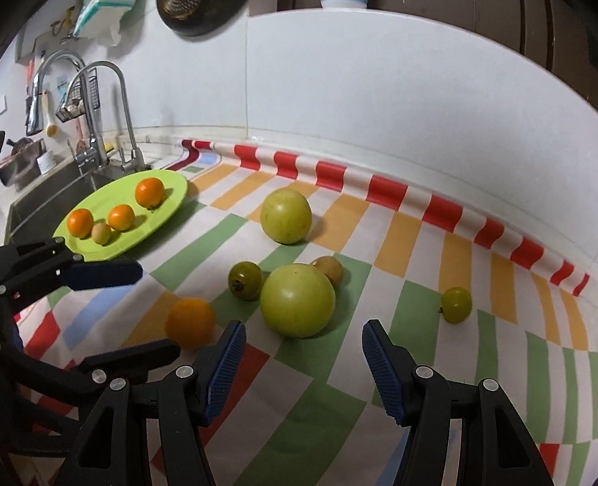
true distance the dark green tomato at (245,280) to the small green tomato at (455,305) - 162 mm
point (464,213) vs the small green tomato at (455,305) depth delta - 78 mm
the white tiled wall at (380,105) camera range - 244 mm
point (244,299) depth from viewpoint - 176 mm
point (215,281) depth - 195 mm
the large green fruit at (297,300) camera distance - 139 mm
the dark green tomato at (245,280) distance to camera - 168 mm
